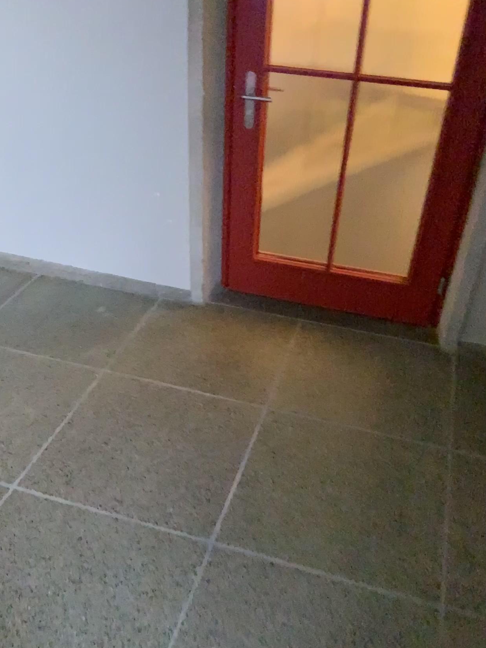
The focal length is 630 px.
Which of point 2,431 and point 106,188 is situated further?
point 106,188

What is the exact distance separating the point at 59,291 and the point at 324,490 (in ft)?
5.77

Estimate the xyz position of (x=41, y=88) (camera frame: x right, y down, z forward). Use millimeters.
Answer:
(-898, -1050, 2808)

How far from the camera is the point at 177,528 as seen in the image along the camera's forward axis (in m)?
2.04

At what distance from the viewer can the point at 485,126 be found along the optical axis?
2.48 m

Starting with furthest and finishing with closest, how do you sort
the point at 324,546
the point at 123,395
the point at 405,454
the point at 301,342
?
1. the point at 301,342
2. the point at 123,395
3. the point at 405,454
4. the point at 324,546

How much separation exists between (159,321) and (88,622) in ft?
5.02

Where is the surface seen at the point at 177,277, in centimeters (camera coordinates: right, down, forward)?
(-33, -23, 313)

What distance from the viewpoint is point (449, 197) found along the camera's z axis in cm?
268

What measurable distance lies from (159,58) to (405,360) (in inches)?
65.7

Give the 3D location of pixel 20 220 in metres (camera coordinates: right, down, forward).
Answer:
(-1.15, -0.53, 3.26)

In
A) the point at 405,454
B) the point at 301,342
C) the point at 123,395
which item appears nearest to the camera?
the point at 405,454

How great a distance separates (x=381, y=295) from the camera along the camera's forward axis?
3032 mm

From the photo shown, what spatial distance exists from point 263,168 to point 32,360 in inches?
53.2

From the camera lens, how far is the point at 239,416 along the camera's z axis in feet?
8.20

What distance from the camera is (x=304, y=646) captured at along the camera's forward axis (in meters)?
1.73

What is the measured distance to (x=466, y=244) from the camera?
2.60m

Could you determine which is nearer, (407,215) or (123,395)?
(123,395)

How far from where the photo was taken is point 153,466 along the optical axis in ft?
7.43

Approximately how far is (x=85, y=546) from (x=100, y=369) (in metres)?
0.91

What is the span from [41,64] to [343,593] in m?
2.44

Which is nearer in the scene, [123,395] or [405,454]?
[405,454]

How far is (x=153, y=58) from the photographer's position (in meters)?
2.59
